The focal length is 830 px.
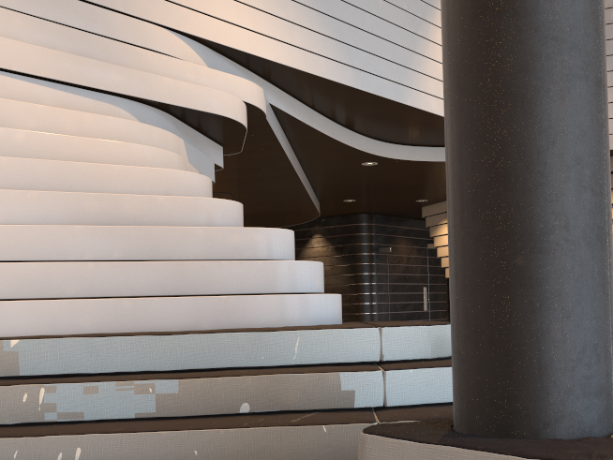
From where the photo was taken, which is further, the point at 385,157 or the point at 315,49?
the point at 385,157

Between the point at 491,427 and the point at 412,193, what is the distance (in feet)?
35.9

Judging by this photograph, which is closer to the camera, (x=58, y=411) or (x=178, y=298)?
(x=58, y=411)

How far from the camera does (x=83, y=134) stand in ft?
15.9

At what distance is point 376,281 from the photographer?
1496cm

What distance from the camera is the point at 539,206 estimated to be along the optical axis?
1728 millimetres

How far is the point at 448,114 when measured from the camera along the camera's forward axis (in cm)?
191

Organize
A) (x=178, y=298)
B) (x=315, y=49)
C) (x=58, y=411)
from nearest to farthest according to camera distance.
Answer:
(x=58, y=411), (x=178, y=298), (x=315, y=49)

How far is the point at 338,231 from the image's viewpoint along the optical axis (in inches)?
600

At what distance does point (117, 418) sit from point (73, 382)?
231 millimetres

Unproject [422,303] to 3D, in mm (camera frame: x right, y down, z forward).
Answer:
(2034, 1283, 14378)

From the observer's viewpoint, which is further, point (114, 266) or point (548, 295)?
point (114, 266)

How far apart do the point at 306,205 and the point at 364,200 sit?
1374 mm

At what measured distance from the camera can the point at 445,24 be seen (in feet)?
6.32

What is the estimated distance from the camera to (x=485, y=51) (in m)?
1.80

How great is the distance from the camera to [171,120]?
5718 millimetres

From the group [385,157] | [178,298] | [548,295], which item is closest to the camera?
[548,295]

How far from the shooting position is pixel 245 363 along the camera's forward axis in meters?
3.71

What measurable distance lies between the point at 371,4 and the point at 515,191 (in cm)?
605

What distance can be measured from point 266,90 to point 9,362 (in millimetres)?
3837

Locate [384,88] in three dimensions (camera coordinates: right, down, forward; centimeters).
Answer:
(71, -127, 754)

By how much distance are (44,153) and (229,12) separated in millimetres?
2115

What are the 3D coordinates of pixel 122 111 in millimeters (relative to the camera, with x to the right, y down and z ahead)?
(-1128, -720, 5246)
